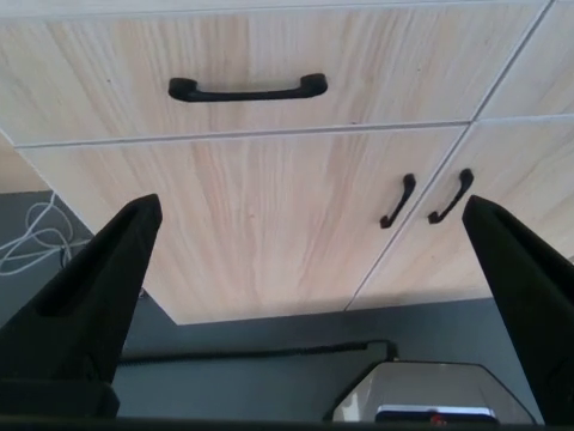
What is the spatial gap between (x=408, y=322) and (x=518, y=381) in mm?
292

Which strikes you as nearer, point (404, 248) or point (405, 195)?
point (405, 195)

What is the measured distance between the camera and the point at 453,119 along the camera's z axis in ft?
1.295

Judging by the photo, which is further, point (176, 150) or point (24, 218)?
point (24, 218)

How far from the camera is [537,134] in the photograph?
433 millimetres

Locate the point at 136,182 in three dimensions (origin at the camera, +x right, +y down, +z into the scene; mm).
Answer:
(-162, -36, 433)

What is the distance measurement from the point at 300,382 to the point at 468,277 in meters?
0.457

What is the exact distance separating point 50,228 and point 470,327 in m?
1.148

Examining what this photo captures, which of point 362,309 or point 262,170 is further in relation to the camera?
point 362,309

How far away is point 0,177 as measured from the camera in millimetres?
1076

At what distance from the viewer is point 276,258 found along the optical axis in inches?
25.91

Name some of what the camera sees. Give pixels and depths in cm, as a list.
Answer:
- cabinet doors (262, 240): 59.1 cm

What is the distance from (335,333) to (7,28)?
904 millimetres

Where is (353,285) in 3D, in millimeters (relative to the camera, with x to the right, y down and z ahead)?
(140, 146, 837)

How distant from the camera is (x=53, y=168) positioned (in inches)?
15.62

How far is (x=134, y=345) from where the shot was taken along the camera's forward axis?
3.203ft

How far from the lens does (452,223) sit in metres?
0.616

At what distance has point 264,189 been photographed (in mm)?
473
